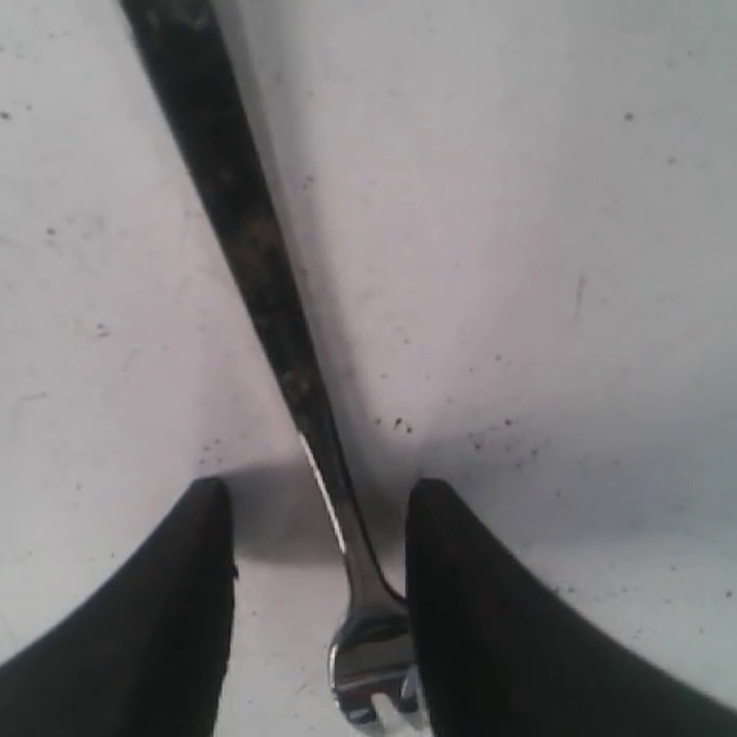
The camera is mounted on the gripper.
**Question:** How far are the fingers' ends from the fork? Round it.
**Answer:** I estimate 8 cm.

